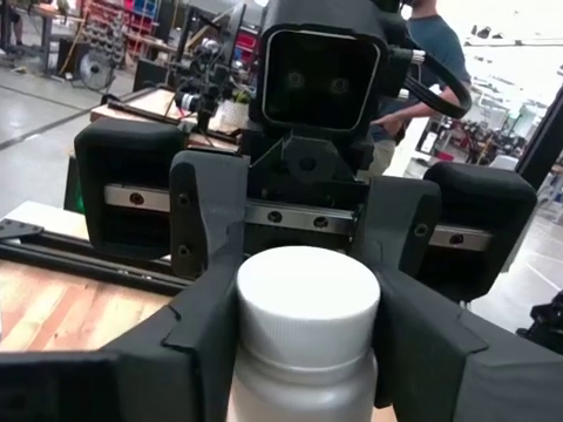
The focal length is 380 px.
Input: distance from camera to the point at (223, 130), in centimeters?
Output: ~187.0 cm.
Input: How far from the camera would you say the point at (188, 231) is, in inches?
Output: ~5.9 in.
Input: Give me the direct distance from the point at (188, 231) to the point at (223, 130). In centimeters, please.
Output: ~178.5 cm.
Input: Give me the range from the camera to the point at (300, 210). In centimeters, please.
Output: ~16.3 cm.
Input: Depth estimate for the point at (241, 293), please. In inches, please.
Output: ~3.5 in.
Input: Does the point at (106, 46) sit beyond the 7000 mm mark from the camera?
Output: No.
